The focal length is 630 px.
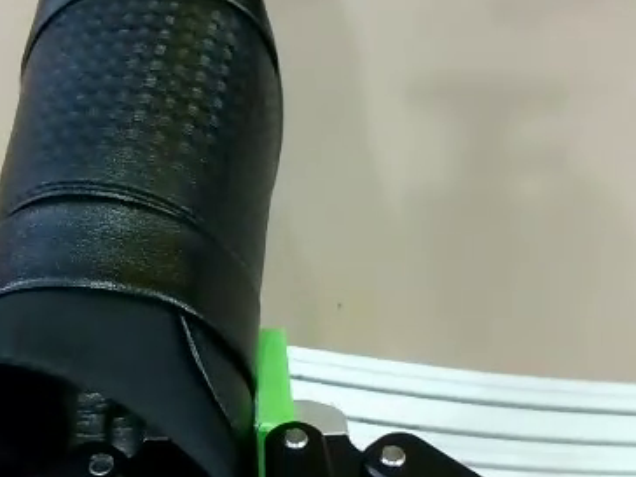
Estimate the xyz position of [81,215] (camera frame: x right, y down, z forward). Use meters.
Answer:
(-0.043, -0.004, 0.111)

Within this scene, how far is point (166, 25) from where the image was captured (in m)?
0.138

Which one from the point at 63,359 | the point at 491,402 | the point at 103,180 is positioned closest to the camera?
the point at 63,359

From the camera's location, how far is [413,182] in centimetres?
34.9

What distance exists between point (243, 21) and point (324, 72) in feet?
0.647

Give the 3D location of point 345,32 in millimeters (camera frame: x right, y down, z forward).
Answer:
(17, -113, 338)

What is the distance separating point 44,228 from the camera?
0.360 ft

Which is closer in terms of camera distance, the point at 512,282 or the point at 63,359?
the point at 63,359

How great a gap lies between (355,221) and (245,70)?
0.708 feet

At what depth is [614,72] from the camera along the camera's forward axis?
323mm

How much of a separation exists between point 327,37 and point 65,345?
0.918ft

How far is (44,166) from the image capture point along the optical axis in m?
0.119

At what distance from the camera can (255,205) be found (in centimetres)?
14.1

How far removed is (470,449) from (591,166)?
287 millimetres

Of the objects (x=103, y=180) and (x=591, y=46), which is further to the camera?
(x=591, y=46)

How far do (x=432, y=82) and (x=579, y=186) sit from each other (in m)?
0.102

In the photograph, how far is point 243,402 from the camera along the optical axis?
0.371 ft

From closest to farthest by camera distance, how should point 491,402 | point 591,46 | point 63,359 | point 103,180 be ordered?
point 63,359, point 103,180, point 591,46, point 491,402

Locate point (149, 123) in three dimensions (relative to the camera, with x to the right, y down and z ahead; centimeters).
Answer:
(-3.4, -2.3, 12.4)

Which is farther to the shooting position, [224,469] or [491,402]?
[491,402]

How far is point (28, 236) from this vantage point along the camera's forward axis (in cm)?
10.9

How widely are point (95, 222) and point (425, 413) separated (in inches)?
17.89

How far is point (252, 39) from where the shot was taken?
15.3cm
